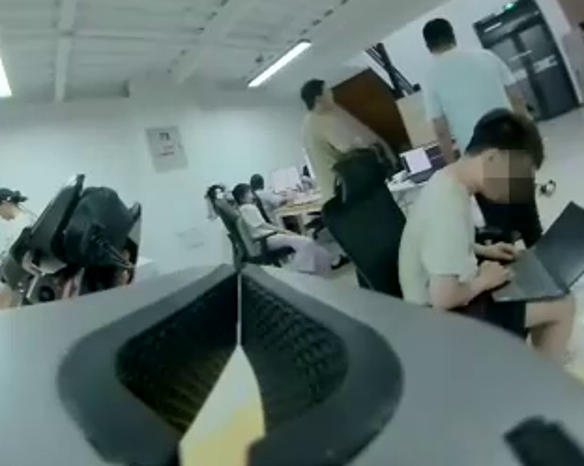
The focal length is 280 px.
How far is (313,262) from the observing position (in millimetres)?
2856

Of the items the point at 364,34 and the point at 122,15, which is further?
the point at 364,34

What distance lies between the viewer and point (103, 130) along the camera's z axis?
2895 mm

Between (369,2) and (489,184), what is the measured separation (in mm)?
3189

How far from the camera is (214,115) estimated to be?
387.2 cm

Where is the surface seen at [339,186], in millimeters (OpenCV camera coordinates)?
(197, -183, 1161)

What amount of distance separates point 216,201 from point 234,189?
1.003 ft

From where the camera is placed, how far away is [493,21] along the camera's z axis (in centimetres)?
513.7

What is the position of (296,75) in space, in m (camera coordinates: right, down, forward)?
(0.164, -2.737, 4.492)

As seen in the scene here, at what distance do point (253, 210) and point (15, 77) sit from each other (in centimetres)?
317.1

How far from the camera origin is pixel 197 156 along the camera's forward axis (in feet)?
12.051

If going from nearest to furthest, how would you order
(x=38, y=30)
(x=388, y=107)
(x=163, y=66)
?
(x=38, y=30)
(x=163, y=66)
(x=388, y=107)

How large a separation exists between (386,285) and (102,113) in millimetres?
3657

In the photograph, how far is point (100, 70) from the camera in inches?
98.78

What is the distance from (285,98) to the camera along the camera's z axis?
495.8 centimetres

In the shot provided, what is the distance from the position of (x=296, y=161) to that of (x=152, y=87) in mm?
2779

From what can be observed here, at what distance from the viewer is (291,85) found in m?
4.787

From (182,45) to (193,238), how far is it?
2.487 meters

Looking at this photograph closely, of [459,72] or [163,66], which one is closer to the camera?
[459,72]

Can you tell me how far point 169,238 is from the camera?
341.2cm

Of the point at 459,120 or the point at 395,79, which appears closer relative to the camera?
the point at 459,120

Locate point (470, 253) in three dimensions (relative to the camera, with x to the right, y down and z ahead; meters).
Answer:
(0.544, 0.091, 0.856)

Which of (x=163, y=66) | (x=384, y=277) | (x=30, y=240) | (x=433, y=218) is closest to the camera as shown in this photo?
(x=30, y=240)
